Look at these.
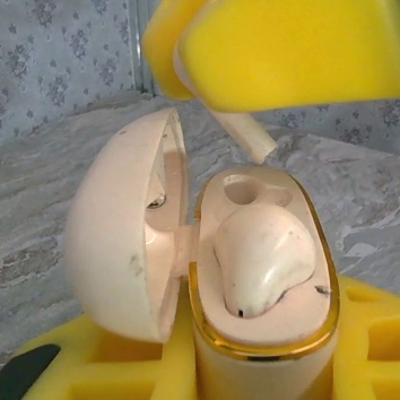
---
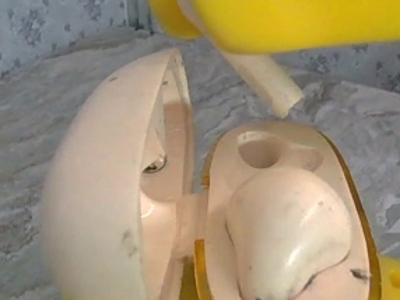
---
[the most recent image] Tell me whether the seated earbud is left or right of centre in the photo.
right
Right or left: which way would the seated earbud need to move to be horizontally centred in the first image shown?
left
